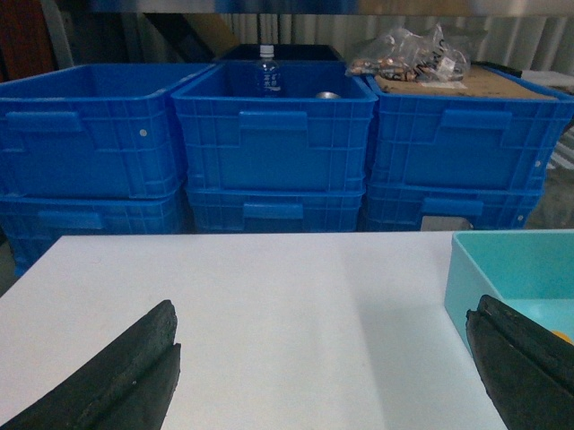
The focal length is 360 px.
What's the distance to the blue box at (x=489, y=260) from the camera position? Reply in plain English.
From the look of it, the blue box at (x=489, y=260) is 0.435 metres from the camera.
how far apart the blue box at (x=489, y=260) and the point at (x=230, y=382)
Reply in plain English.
The distance separating the blue box at (x=489, y=260) and the point at (x=230, y=382) is roughly 0.327 metres.
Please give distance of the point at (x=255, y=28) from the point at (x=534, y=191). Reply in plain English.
As the crow flies, the point at (x=255, y=28) to the point at (x=534, y=191) is 1.614 metres.
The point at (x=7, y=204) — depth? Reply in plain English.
From the viewpoint of this photo, the point at (x=7, y=204) is 0.596 metres away.
